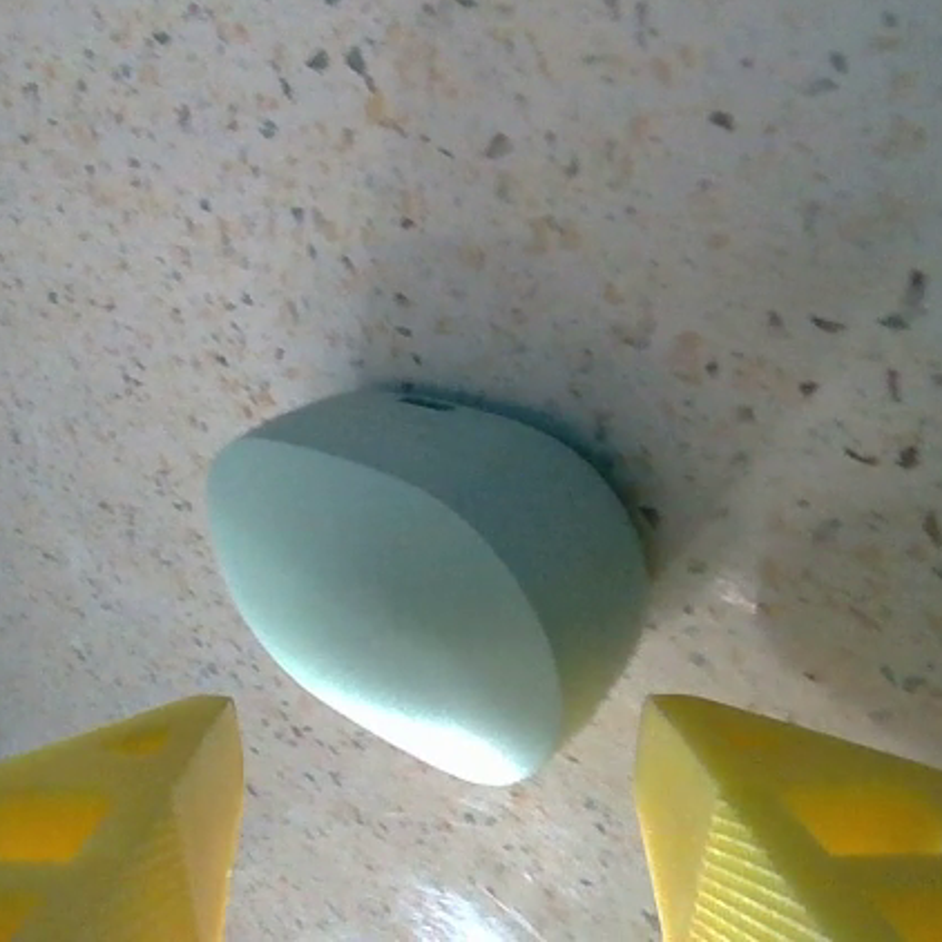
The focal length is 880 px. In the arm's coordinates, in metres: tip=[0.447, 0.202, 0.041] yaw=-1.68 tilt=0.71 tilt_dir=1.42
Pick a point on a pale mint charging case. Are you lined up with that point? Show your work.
Pale mint charging case: pixel (423, 610)
Spot straight below the gripper: (459, 721)
Offset right in the picture ≈ -0.005 m
Offset up in the picture ≈ 0.014 m
Picture right, in the arm's axes = (cos(yaw), sin(yaw)) = (cos(-1.68), sin(-1.68)) = (-0.109, -0.994)
Picture up, in the arm's axes = (-sin(yaw), cos(yaw)) = (0.994, -0.109)
Move = offset right × picture right + offset up × picture up = -0.005 × (-0.109, -0.994) + 0.014 × (0.994, -0.109) = (0.014, 0.003) m
Goal = tip + move = (0.447, 0.202) + (0.014, 0.003) = (0.461, 0.205) m
Length of the move = √(0.014² + 0.003²) = 0.014 m
Lined up (within 0.02 m)? 0.014 < 0.02, so yes
